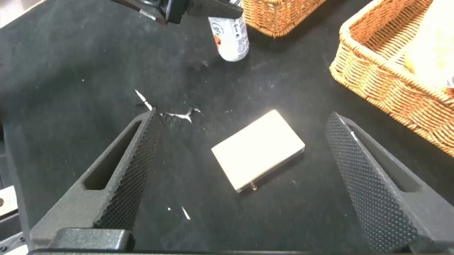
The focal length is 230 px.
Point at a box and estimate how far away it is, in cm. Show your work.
Location: (259, 150)
Endpoints: (225, 174), (293, 131)
Apparent span = √((293 − 225)² + (174 − 131)²) = 80 px
Real span ≈ 9.6 cm
Distance = focal length × real span ÷ apparent span = 230 × 9.6 ÷ 80 = 27.6 cm
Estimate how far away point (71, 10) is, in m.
0.550
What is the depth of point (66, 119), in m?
0.397
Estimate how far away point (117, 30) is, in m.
0.477
